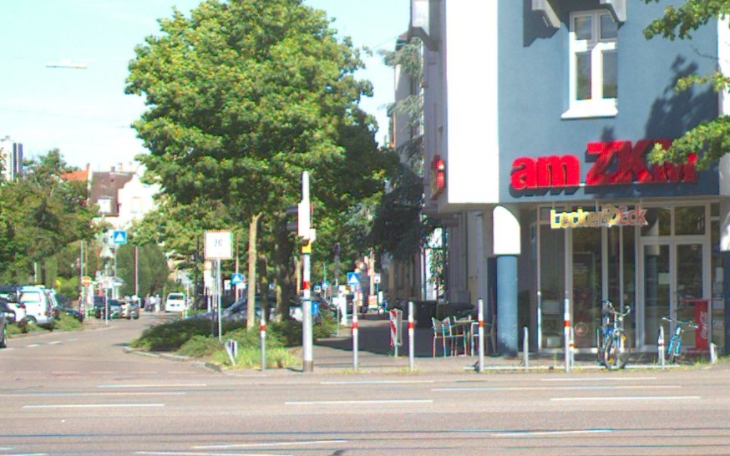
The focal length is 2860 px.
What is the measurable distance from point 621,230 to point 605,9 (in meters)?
6.90

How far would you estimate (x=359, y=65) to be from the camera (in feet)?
250

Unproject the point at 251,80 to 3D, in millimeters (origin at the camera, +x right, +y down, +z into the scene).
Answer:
(-2679, -3467, 68254)

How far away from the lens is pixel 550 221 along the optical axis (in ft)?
219

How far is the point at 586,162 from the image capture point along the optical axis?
54.9 metres

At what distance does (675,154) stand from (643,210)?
4.38 feet

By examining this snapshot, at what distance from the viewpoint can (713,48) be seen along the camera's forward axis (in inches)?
2082

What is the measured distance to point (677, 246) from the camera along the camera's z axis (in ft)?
200

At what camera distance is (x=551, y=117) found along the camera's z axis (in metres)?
55.7

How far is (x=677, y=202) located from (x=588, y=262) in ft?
16.2

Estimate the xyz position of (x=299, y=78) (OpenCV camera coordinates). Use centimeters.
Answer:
(-158, -359, 6947)

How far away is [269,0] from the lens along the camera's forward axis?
2763 inches

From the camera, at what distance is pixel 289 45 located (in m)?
71.1

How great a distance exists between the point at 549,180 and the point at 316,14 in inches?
631

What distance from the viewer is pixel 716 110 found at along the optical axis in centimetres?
5282

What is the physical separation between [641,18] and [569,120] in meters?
2.71

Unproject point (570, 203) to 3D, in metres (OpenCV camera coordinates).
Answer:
(4.13, -0.50, 57.66)

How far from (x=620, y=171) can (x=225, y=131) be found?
55.7ft
